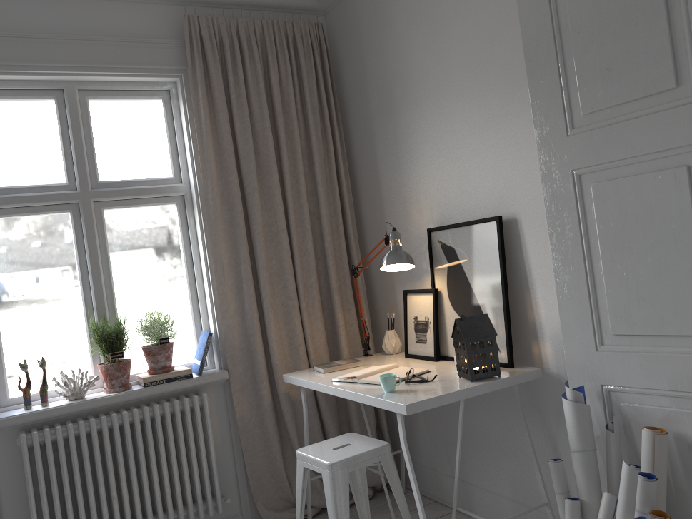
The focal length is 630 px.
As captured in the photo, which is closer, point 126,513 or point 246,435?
point 126,513

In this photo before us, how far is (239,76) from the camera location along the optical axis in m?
3.30

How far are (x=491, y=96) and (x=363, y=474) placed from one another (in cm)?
173

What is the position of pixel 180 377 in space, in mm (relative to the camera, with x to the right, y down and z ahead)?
(-811, 577, 3090)

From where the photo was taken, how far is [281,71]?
3.45m

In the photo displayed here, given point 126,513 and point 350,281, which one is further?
point 350,281

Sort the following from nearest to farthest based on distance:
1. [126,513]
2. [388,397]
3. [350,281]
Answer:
[388,397]
[126,513]
[350,281]

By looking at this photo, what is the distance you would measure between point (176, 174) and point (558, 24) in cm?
204

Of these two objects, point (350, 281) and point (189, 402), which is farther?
point (350, 281)

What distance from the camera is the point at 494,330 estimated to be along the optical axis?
2.42 metres

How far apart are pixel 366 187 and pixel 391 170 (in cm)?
27

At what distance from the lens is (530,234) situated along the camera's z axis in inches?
98.1

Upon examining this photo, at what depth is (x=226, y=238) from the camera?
324cm

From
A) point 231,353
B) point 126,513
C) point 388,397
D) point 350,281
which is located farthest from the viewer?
point 350,281

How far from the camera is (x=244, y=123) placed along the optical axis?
3280 mm

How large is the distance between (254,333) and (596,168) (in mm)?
1854

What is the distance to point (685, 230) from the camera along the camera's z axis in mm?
1843

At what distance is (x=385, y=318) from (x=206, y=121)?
4.64 feet

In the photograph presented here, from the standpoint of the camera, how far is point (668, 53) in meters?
1.83

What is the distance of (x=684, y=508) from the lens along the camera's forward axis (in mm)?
1933

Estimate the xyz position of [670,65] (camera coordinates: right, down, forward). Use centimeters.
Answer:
(93, -56, 183)

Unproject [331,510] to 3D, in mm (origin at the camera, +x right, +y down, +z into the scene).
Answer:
(-58, 966, 2429)

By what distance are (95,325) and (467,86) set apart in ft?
6.57
